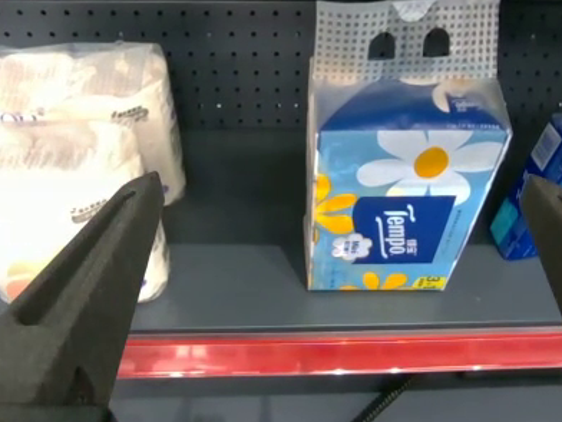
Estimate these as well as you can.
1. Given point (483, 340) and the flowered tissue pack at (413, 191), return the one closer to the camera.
flowered tissue pack at (413, 191)
